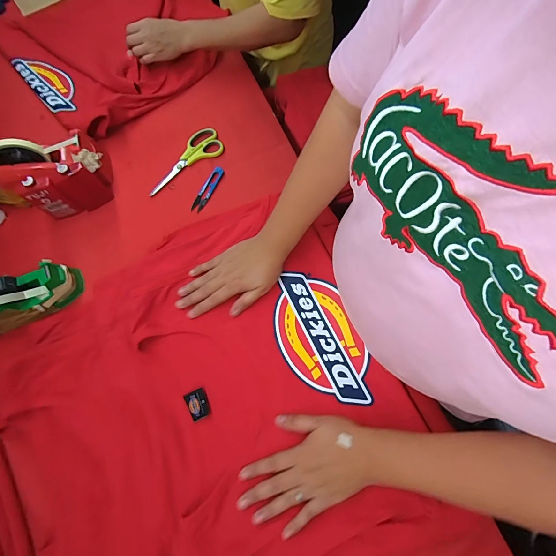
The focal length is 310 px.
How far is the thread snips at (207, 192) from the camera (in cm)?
62.1
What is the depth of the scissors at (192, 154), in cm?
64.6
